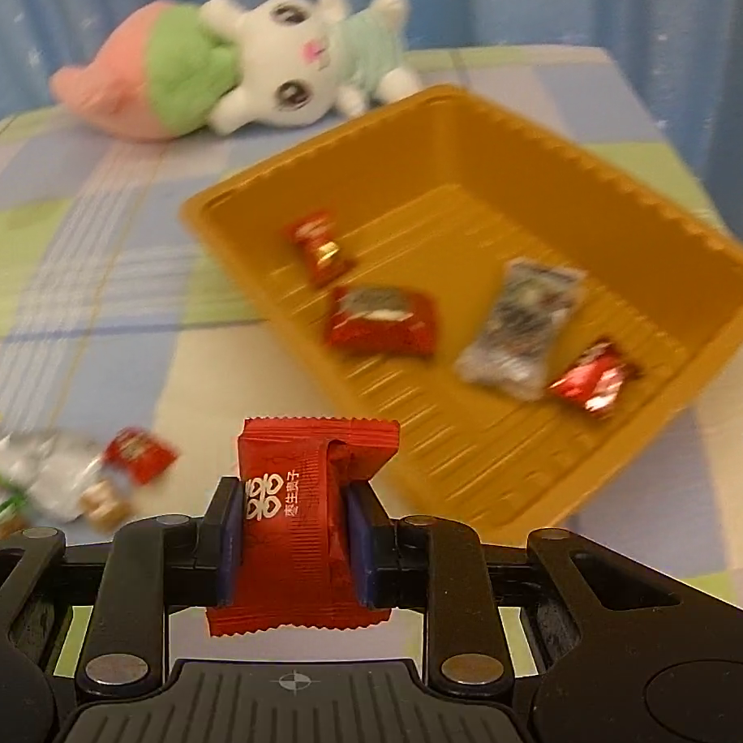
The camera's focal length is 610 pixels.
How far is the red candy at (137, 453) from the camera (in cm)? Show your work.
Physical size ~ 3.2 cm
Edge pixels: (114, 437), (163, 472)
Size in pixels = sqrt((163 - 114)**2 + (472 - 437)**2) = 60 px
Distance = focal length * physical size / size in pixels = 610 * 3.2 / 60 = 32.5 cm
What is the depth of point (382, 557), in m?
0.10
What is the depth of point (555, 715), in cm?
4.8
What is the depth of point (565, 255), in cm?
34.6
